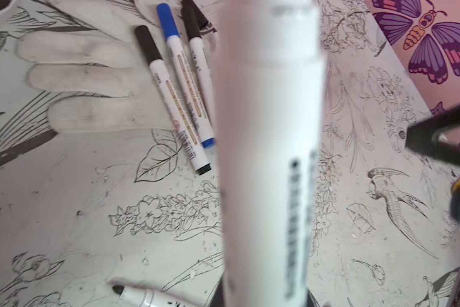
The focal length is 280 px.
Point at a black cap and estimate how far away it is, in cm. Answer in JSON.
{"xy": [148, 46], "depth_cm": 25.2}
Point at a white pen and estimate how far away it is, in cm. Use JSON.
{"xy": [189, 139], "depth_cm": 24.1}
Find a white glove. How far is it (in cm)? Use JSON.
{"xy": [131, 108], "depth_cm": 23.3}
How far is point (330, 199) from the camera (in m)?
0.329
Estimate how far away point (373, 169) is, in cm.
40.1
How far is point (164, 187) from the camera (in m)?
0.228
